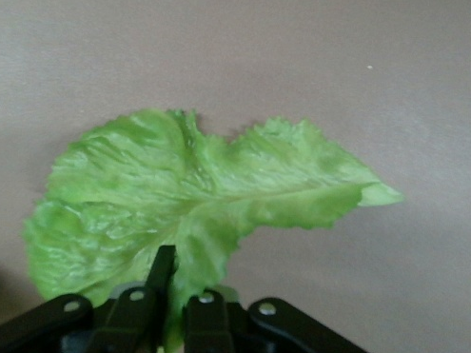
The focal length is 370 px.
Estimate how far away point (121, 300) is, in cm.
11.3
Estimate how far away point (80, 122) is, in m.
0.178
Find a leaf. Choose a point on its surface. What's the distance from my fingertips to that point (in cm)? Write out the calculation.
Where the fingertips would meet: at (182, 270), depth ≈ 16.4 cm
Leaf: at (144, 183), depth ≈ 16.1 cm
Forward = object depth - fingertip depth = 16.1 - 16.4 = -0.3 cm
Right of the fingertips ≈ -1.7 cm
Down from the fingertips ≈ -3.9 cm
Distance = √(forward² + right² + down²) = √((-0.3)² + (-1.7)² + (-3.9)²) = 4.3 cm
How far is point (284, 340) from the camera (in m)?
0.102
